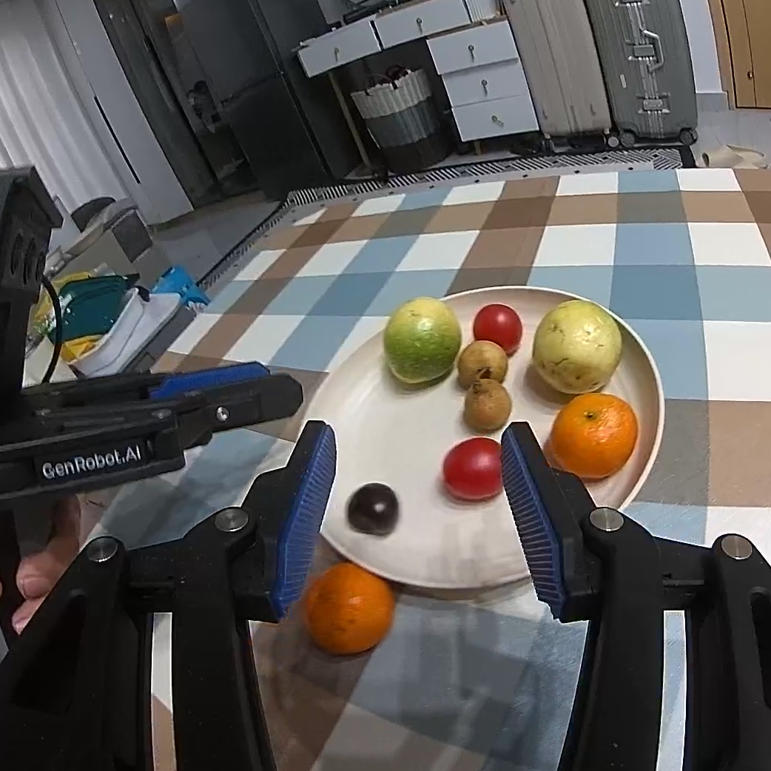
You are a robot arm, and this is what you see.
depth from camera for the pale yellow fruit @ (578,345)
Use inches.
Roughly 8.3 in.

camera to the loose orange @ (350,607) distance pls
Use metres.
Roughly 0.154 m.

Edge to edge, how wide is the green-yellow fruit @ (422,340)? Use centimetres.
Roughly 4.7 cm.

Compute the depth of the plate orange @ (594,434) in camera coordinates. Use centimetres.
Roughly 18.1 cm.

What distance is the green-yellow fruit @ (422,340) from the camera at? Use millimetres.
Roughly 259 mm.

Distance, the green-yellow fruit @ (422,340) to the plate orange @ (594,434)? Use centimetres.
Roughly 11.4 cm.

